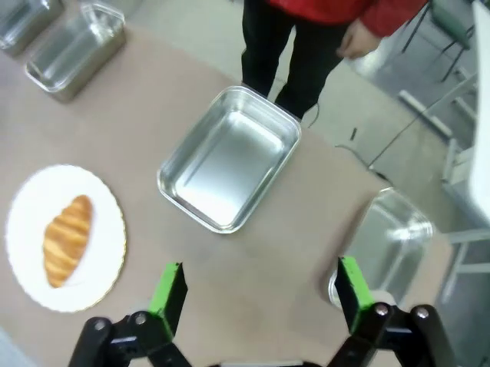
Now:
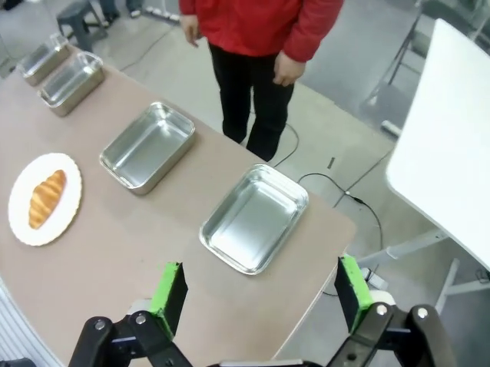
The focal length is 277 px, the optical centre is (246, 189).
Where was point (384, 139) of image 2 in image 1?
[402, 110]
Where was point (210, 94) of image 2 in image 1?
[217, 54]
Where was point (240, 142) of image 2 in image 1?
hidden
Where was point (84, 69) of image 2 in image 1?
[92, 28]
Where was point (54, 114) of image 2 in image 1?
[53, 100]
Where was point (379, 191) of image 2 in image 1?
[400, 165]
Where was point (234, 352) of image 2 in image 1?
out of view
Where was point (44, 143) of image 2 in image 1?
[44, 146]
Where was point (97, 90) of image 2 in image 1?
[117, 60]
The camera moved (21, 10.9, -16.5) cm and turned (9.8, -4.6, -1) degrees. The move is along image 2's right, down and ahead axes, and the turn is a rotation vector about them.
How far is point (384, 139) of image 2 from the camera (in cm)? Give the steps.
In image 1: (402, 110)
Lens distortion: too large to triangulate
Depth by eye ~ 168.8 cm
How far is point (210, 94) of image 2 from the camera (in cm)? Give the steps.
In image 1: (217, 54)
Lens distortion: too large to triangulate
Depth by eye ~ 178.2 cm
